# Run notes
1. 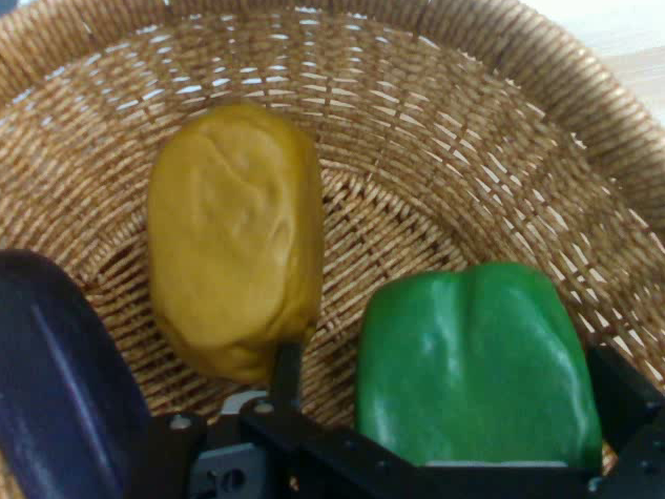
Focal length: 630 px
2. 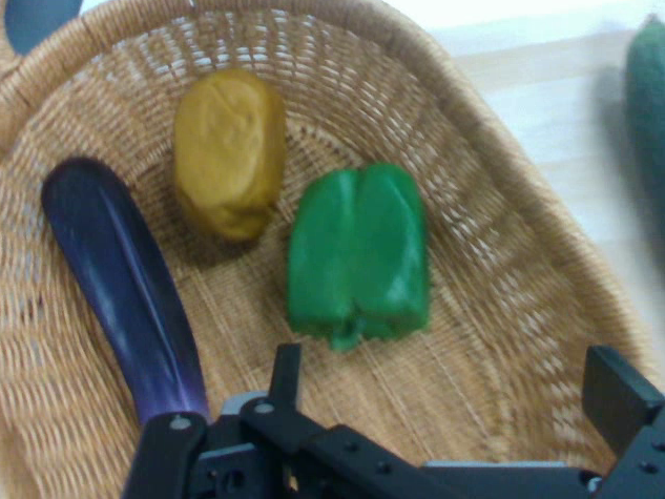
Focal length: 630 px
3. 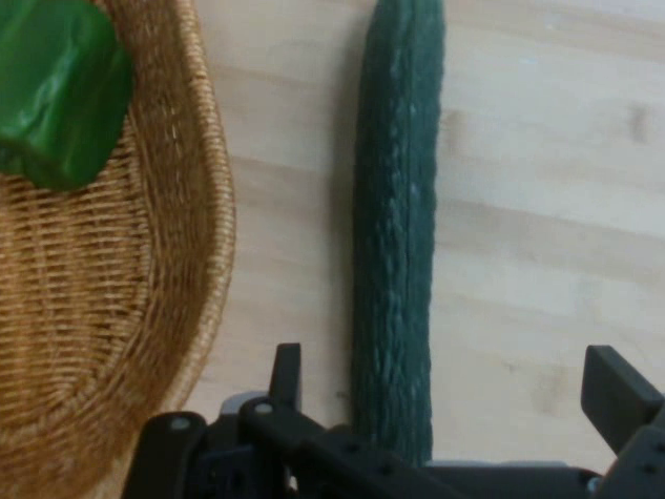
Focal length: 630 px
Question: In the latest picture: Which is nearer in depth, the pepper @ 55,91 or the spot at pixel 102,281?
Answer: The pepper @ 55,91.

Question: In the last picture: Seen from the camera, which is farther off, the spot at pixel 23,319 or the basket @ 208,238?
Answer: The spot at pixel 23,319.

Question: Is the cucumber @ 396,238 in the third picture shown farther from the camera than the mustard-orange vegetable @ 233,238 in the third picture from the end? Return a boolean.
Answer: True

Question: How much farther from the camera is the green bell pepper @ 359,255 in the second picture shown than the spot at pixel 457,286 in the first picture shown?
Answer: 10.2 centimeters.

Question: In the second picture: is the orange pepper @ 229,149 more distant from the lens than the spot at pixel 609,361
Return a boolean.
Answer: True

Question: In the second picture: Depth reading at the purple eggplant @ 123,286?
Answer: 31.2 centimeters.

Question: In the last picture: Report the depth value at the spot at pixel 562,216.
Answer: 32.3 centimeters.

